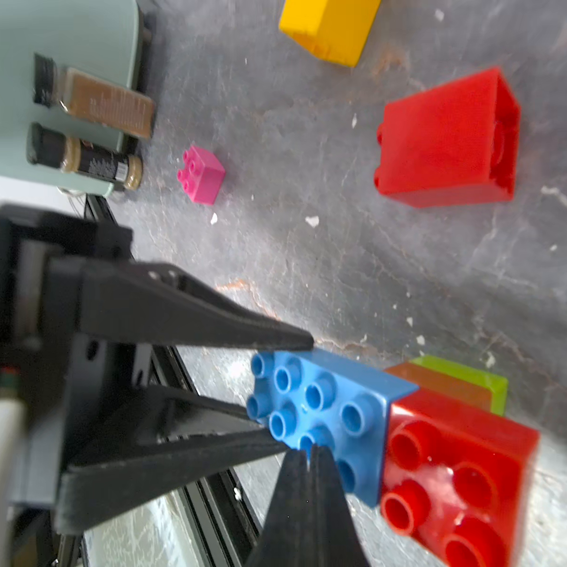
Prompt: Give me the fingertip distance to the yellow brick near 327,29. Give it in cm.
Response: 17.0 cm.

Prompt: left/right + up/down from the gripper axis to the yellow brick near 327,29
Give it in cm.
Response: In the gripper's own frame, pointing the fingers straight at the yellow brick near 327,29 calls for a shift of 0.8 cm right and 12.0 cm up.

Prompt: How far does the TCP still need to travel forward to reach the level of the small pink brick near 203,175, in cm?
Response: 19.3 cm from the fingertips.

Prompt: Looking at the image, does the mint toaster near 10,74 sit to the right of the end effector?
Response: nope

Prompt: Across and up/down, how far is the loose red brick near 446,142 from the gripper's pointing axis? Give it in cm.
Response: It's 4.5 cm right and 8.0 cm up in the gripper's frame.

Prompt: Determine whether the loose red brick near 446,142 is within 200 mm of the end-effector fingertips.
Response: yep

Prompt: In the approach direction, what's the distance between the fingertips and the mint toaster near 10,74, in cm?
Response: The mint toaster near 10,74: 29.3 cm.

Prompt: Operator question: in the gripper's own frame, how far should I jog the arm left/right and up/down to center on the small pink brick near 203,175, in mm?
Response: Move 83 mm left and 47 mm up.

